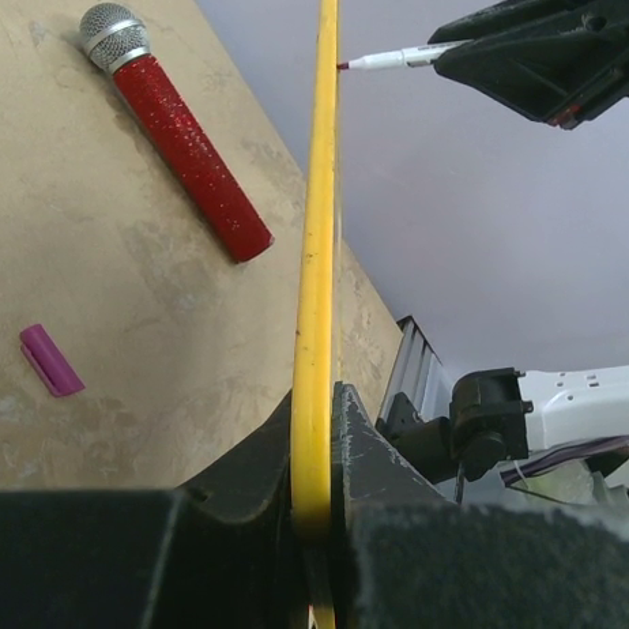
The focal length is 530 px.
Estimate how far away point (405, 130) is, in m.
0.706
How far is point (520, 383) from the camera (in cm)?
51.3
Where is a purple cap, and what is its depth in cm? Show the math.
Location: (52, 360)
Opposite edges: (24, 329), (71, 394)
Size in the image = sqrt((71 - 24)^2 + (394 - 329)^2) = 80 px
Physical size: about 4.1 cm
Depth = focal length * physical size / size in the image = 530 * 4.1 / 80 = 27.2 cm
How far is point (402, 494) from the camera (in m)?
0.075
